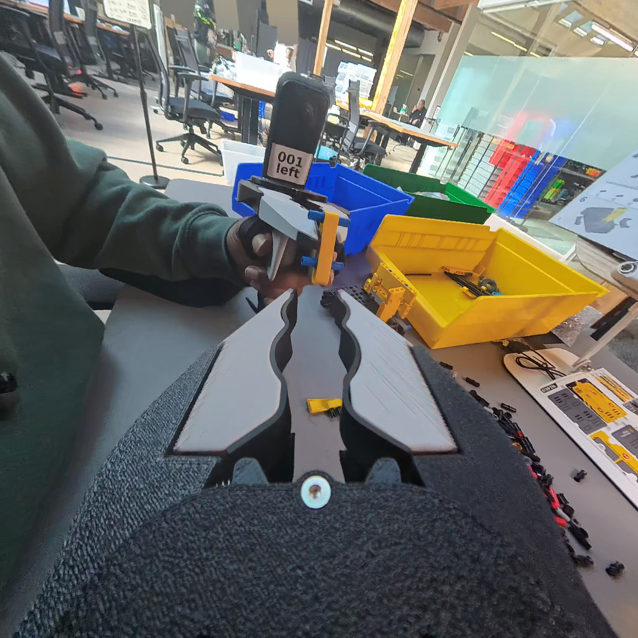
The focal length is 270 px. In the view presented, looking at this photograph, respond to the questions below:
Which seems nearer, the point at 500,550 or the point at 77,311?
the point at 500,550

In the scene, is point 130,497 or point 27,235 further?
point 27,235

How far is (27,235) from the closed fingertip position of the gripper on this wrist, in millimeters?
241

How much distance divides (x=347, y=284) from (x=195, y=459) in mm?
392

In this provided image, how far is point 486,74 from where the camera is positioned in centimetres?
446.0

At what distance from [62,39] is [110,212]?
376.2 cm

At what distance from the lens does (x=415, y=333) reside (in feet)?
1.265

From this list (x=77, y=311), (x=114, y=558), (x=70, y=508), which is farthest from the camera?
(x=77, y=311)

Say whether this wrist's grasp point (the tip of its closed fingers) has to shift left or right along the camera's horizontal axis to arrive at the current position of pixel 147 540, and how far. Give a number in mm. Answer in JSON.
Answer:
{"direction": "left", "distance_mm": 29}

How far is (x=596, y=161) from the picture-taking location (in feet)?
10.394

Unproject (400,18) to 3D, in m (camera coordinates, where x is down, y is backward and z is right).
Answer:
(-4.567, -4.063, 1.238)

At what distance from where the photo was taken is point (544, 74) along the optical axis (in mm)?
3674

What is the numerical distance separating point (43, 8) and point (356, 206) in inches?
155.54

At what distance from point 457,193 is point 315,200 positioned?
710 mm

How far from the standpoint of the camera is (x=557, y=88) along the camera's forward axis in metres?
3.533

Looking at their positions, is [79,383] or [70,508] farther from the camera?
[79,383]

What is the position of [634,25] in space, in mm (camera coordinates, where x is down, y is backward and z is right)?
(-3350, -3054, 3604)

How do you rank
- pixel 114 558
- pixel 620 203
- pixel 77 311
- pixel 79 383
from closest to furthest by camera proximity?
pixel 114 558, pixel 79 383, pixel 77 311, pixel 620 203

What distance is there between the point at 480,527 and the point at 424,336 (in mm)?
344

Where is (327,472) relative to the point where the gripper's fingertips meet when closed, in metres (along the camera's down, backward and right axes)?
(0.140, -0.066, 0.007)

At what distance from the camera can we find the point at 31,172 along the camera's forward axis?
0.247 metres

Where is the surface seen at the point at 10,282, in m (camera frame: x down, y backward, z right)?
(-0.025, -0.186, -0.215)

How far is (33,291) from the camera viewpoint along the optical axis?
0.663 feet

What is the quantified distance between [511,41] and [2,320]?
6.829 m

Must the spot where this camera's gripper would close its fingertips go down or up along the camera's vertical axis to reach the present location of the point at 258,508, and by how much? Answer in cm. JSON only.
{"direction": "down", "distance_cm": 4.9}

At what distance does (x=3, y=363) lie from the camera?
164 mm

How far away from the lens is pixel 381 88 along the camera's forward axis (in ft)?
15.192
